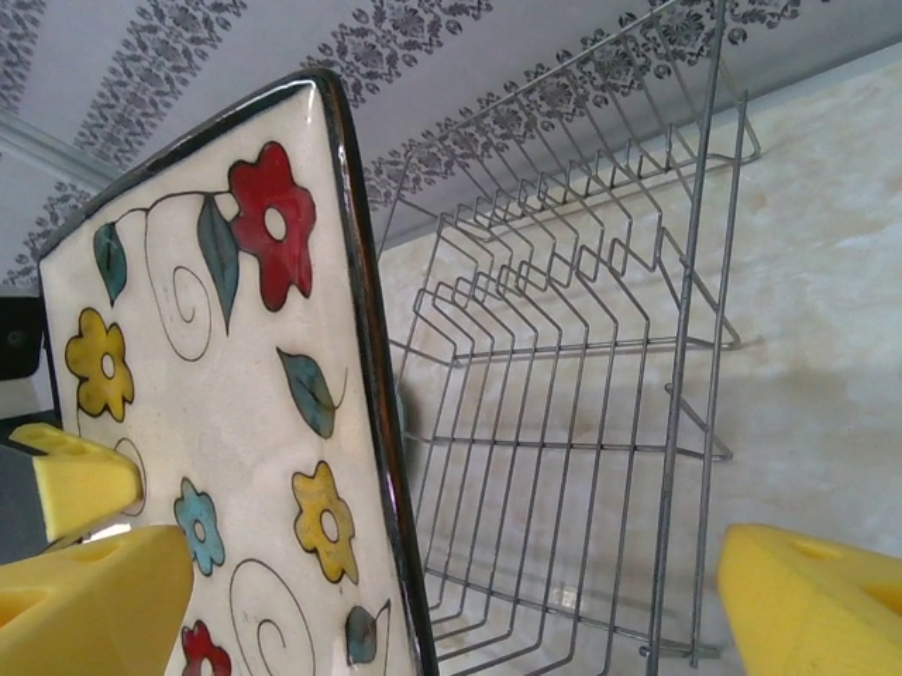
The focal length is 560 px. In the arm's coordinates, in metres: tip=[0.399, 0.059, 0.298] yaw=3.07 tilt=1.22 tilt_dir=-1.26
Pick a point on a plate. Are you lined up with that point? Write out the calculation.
Plate: pixel (212, 424)
Where the gripper would land, going straight down: (883, 664)
Error right in the picture ≈ -0.101 m
Error up in the picture ≈ 0.057 m
Picture right, in the arm's axes = (cos(yaw), sin(yaw)) = (cos(3.07), sin(3.07)) = (-0.997, 0.072)
Picture up, in the arm's axes = (-sin(yaw), cos(yaw)) = (-0.072, -0.997)
Move = error right * picture right + error up * picture up = -0.101 * (-0.997, 0.072) + 0.057 * (-0.072, -0.997) = (0.097, -0.064) m
Target = tip + move = (0.399, 0.059) + (0.097, -0.064) = (0.496, -0.005) m
Distance to move = sqrt(0.097^2 + (-0.064)^2) = 0.116 m
Lined up (within 0.02 m)? 0.116 >= 0.02, so no
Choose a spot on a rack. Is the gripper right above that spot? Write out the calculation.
Rack: pixel (592, 424)
Where the gripper would land, going straight down: (883, 664)
Error right in the picture ≈ -0.127 m
Error up in the picture ≈ 0.169 m
Picture right, in the arm's axes = (cos(yaw), sin(yaw)) = (cos(3.07), sin(3.07)) = (-0.997, 0.072)
Picture up, in the arm's axes = (-sin(yaw), cos(yaw)) = (-0.072, -0.997)
Move = error right * picture right + error up * picture up = -0.127 * (-0.997, 0.072) + 0.169 * (-0.072, -0.997) = (0.114, -0.178) m
Target = tip + move = (0.399, 0.059) + (0.114, -0.178) = (0.513, -0.119) m
Distance to move = sqrt(0.114^2 + (-0.178)^2) = 0.211 m
Lined up (within 0.02 m)? 0.211 >= 0.02, so no
